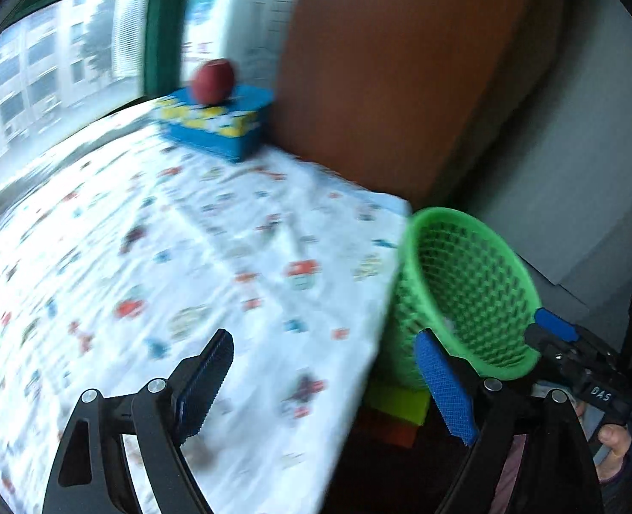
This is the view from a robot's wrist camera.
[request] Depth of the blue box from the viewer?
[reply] 35.5 centimetres
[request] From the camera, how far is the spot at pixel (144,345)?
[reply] 21.6 centimetres
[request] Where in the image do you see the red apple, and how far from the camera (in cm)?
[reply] (212,80), 33.0 centimetres
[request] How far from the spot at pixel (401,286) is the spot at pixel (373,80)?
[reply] 28.7 centimetres
